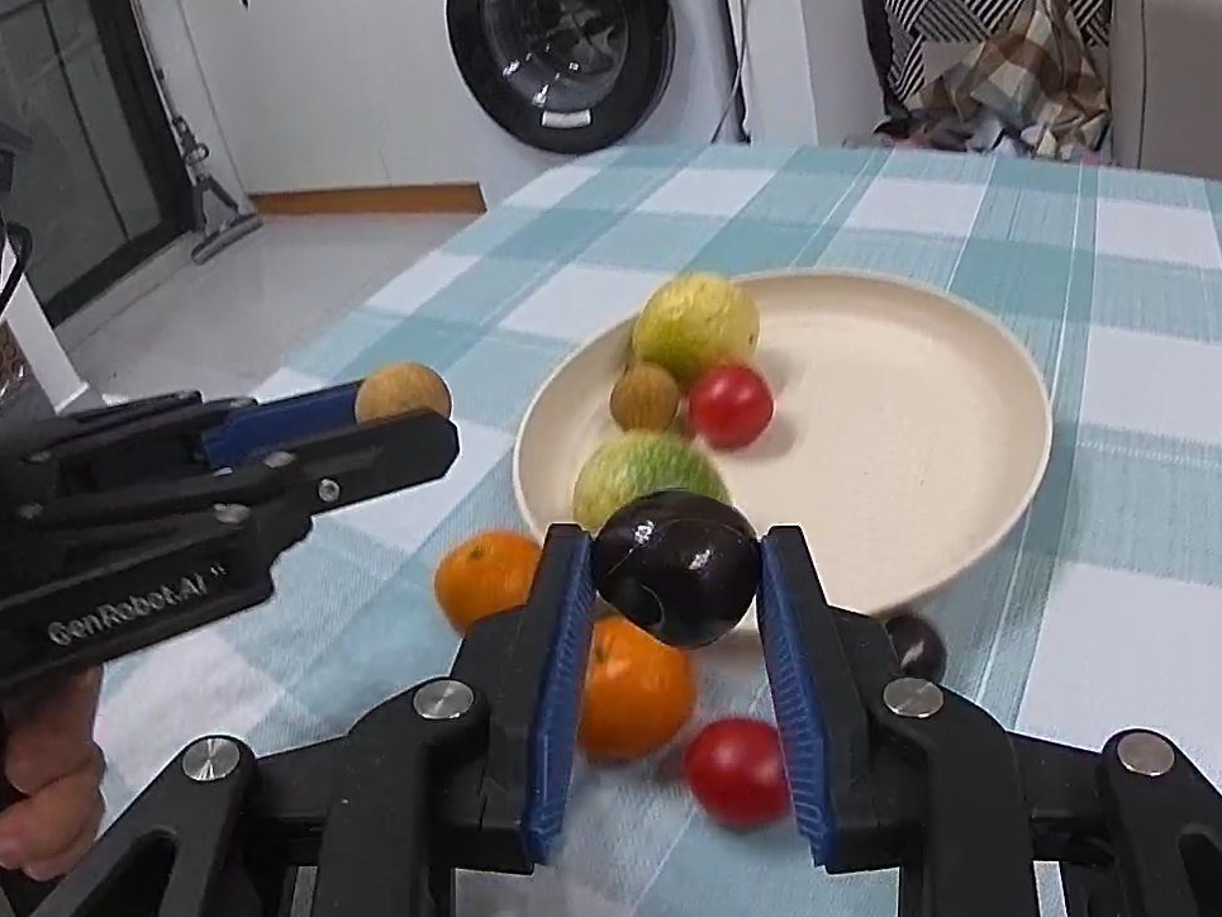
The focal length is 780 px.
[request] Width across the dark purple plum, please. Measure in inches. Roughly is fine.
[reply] 1 inch
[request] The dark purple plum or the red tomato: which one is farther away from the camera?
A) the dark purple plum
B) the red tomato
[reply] B)
